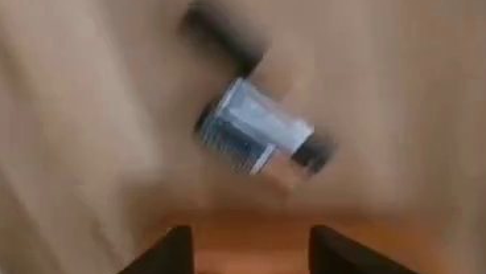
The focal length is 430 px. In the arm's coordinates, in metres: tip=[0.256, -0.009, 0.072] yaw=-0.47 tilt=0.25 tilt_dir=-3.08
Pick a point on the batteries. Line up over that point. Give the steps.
Batteries: at (251, 130)
Spot straight below the gripper: (286, 123)
Error right in the picture ≈ -0.015 m
Error up in the picture ≈ -0.004 m
Picture right, in the arm's axes = (cos(yaw), sin(yaw)) = (cos(-0.47), sin(-0.47)) = (0.892, -0.453)
Picture up, in the arm's axes = (-sin(yaw), cos(yaw)) = (0.453, 0.892)
Move = error right × picture right + error up × picture up = -0.015 × (0.892, -0.453) + (-0.004) × (0.453, 0.892) = (-0.015, 0.003) m
Goal = tip + move = (0.256, -0.009) + (-0.015, 0.003) = (0.241, -0.006) m
Distance to move = √((-0.015)² + 0.003²) = 0.015 m
Lined up to begin with (within 0.02 m)? 0.015 < 0.02, so yes
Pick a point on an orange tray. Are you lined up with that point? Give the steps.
Orange tray: at (264, 260)
Spot straight below the gripper: (286, 123)
Error right in the picture ≈ -0.004 m
Error up in the picture ≈ -0.061 m
Picture right, in the arm's axes = (cos(yaw), sin(yaw)) = (cos(-0.47), sin(-0.47)) = (0.892, -0.453)
Picture up, in the arm's axes = (-sin(yaw), cos(yaw)) = (0.453, 0.892)
Move = error right × picture right + error up × picture up = -0.004 × (0.892, -0.453) + (-0.061) × (0.453, 0.892) = (-0.031, -0.053) m
Goal = tip + move = (0.256, -0.009) + (-0.031, -0.053) = (0.225, -0.062) m
Distance to move = √((-0.031)² + (-0.053)²) = 0.061 m
Lined up (within 0.02 m)? 0.061 ≥ 0.02, so no
